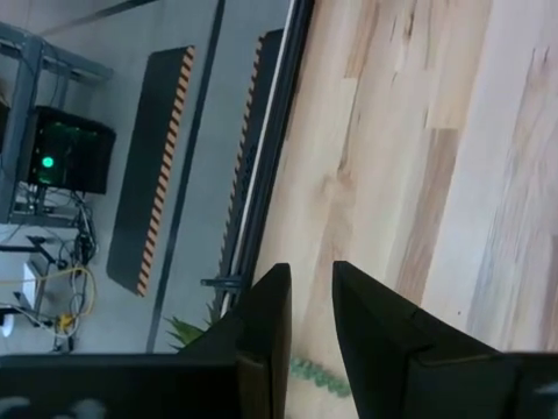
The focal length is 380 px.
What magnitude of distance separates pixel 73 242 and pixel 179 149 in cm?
144.7

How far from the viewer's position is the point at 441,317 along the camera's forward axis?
369mm

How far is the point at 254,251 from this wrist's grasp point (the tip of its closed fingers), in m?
0.42

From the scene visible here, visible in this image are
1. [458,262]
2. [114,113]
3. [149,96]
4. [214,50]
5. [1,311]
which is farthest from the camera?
[1,311]

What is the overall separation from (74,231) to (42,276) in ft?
2.01

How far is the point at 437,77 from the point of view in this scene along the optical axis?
1.308 feet

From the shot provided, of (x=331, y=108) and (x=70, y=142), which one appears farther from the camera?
(x=70, y=142)

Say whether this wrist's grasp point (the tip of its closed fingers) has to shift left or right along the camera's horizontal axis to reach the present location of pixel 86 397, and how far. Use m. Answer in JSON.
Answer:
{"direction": "left", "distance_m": 0.028}

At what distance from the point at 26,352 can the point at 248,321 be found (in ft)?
12.98

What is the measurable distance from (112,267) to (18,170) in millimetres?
879

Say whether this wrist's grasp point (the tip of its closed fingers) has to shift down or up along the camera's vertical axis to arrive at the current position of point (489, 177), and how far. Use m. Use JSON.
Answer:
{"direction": "up", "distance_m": 0.050}

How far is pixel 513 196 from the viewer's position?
34.1cm

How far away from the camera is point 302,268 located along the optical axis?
48.1 cm

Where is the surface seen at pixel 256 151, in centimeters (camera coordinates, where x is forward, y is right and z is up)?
(57.3, -3.4, 8.7)

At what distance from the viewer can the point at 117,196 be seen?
2.60 meters

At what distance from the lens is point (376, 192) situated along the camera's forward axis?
1.404 feet

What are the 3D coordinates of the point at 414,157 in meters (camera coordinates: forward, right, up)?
(0.405, 0.145, 0.055)

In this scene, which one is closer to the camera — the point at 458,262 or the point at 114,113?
the point at 458,262

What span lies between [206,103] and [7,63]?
1.62 metres

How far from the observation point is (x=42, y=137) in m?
2.43

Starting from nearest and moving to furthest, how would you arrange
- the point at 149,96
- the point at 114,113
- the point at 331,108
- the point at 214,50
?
the point at 331,108
the point at 214,50
the point at 149,96
the point at 114,113

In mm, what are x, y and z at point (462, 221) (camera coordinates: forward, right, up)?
(367, 178, -12)

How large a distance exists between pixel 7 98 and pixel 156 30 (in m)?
1.13

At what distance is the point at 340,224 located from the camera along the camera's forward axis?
0.45 meters

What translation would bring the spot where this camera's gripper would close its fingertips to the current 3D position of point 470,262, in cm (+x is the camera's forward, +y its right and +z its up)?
(24.9, 17.3, -3.0)

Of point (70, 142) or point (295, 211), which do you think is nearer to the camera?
point (295, 211)

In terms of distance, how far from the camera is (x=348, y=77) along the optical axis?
47.0 centimetres
